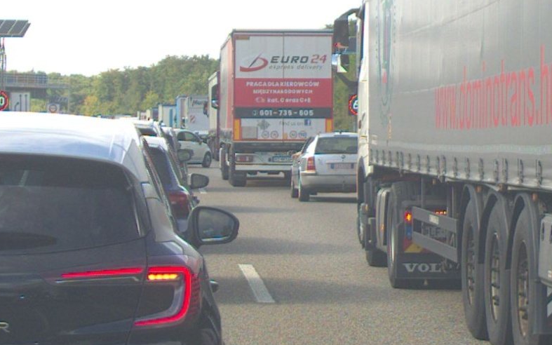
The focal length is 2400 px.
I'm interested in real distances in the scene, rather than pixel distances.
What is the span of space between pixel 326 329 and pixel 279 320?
27.4 inches

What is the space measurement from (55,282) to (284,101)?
52725 mm

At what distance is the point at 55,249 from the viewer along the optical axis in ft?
23.9

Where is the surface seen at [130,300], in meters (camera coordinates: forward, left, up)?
(7.28, 0.44, -0.38)

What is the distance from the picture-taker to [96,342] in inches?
282

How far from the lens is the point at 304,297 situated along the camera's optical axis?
833 inches

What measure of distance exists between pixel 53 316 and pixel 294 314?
1216 centimetres

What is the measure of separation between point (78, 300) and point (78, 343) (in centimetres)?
13

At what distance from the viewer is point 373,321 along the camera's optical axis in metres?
18.7

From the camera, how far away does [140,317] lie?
723 centimetres

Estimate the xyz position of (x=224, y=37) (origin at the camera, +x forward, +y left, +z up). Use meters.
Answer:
(59.67, 1.29, 3.33)

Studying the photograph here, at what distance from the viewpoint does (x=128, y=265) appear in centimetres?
730

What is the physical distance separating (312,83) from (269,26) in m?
1.77

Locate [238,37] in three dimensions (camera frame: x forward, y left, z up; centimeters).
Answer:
(5971, 92, 333)

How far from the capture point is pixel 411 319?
747 inches

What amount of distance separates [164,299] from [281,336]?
32.8 ft

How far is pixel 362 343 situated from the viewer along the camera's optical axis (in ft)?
54.9

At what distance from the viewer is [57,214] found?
7.31m
